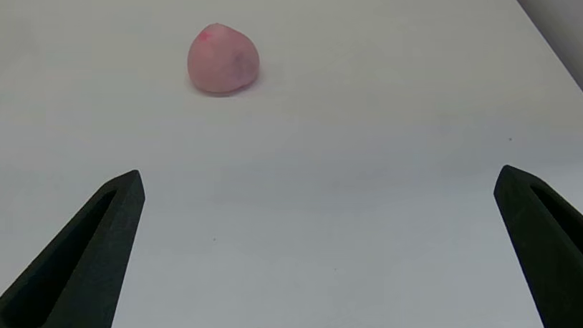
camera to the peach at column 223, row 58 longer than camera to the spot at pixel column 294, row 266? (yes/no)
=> yes
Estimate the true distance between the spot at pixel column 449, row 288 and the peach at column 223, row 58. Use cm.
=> 26.3 centimeters
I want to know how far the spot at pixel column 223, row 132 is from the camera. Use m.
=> 0.388 meters
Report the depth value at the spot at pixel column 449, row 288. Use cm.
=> 28.5 centimeters
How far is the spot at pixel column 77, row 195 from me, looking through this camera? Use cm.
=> 33.7 centimeters
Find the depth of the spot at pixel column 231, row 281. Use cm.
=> 28.6 centimeters
